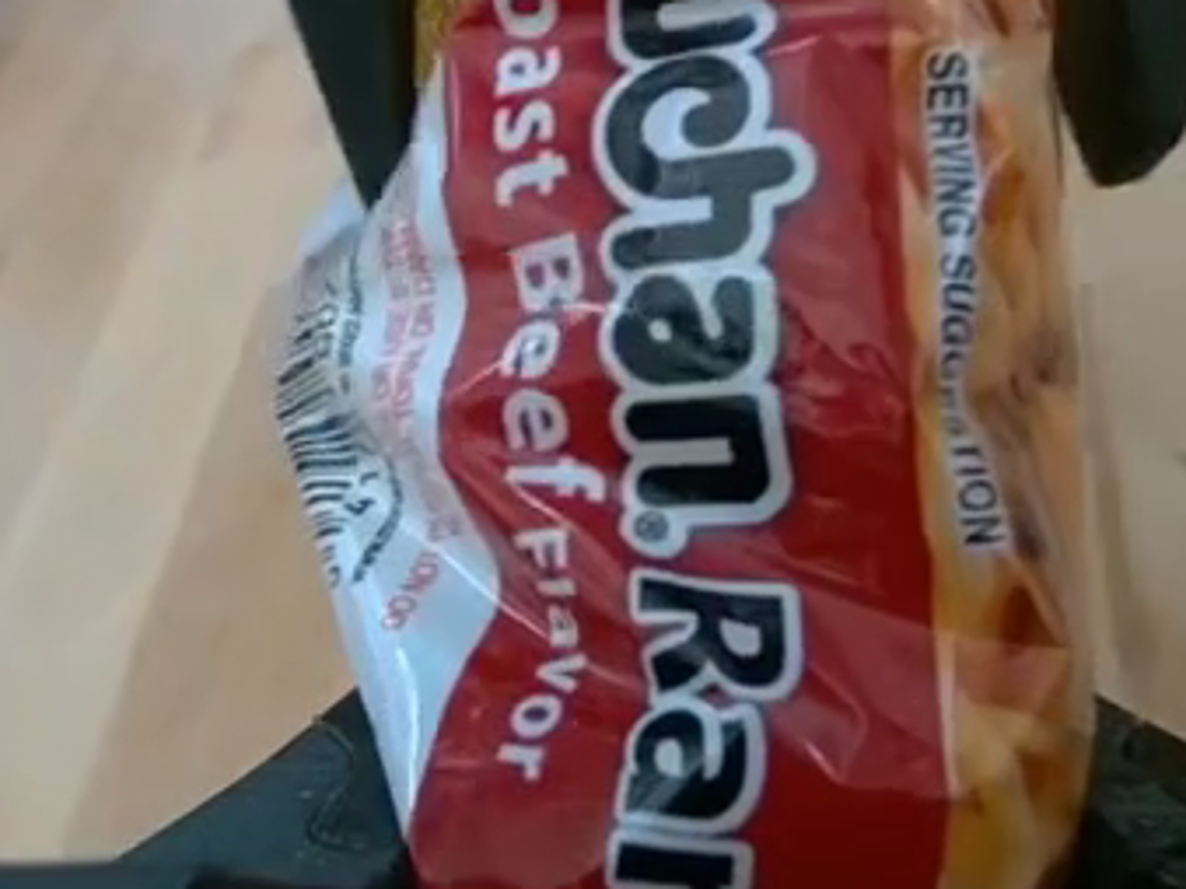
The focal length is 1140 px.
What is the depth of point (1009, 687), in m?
0.061
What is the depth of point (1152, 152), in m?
0.092
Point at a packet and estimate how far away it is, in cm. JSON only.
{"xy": [673, 404], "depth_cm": 6.4}
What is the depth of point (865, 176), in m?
0.064
